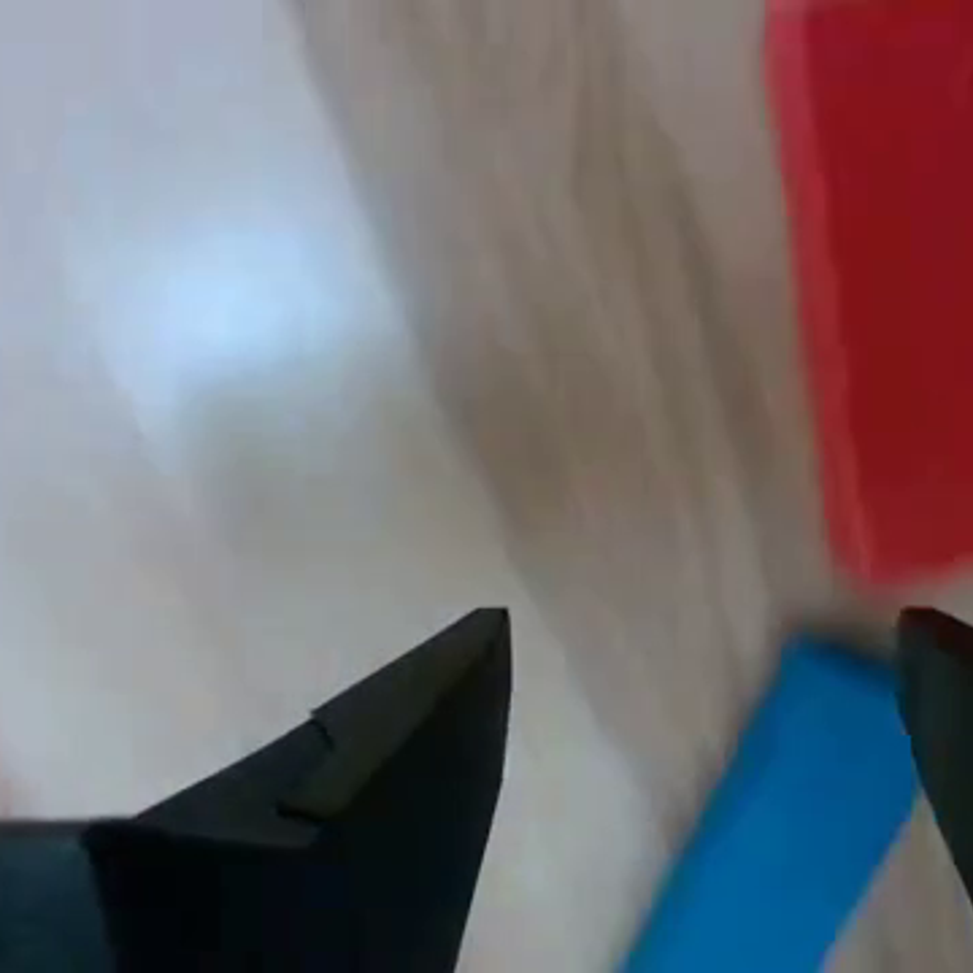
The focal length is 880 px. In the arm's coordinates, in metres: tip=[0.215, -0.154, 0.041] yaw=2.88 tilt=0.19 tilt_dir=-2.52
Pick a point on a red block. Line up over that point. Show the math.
Red block: pixel (966, 268)
Where the gripper would land: (648, 560)
Error right in the image ≈ 0.044 m
Error up in the image ≈ 0.047 m
Image right, in the arm's axes = (cos(yaw), sin(yaw)) = (cos(2.88), sin(2.88)) = (-0.966, 0.259)
Image up, in the arm's axes = (-sin(yaw), cos(yaw)) = (-0.259, -0.966)
Move = error right × image right + error up × image up = 0.044 × (-0.966, 0.259) + 0.047 × (-0.259, -0.966) = (-0.055, -0.034) m
Target = tip + move = (0.215, -0.154) + (-0.055, -0.034) = (0.160, -0.188) m
Length of the move = √((-0.055)² + (-0.034)²) = 0.065 m
Lined up before moving (within 0.02 m)? 0.065 ≥ 0.02, so no
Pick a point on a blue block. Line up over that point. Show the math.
Blue block: pixel (804, 806)
Where the gripper would land: (648, 560)
Error right in the image ≈ 0.026 m
Error up in the image ≈ -0.045 m
Image right, in the arm's axes = (cos(yaw), sin(yaw)) = (cos(2.88), sin(2.88)) = (-0.966, 0.259)
Image up, in the arm's axes = (-sin(yaw), cos(yaw)) = (-0.259, -0.966)
Move = error right × image right + error up × image up = 0.026 × (-0.966, 0.259) + (-0.045) × (-0.259, -0.966) = (-0.013, 0.050) m
Target = tip + move = (0.215, -0.154) + (-0.013, 0.050) = (0.202, -0.104) m
Length of the move = √((-0.013)² + 0.050²) = 0.052 m
Lined up before moving (within 0.02 m)? 0.052 ≥ 0.02, so no
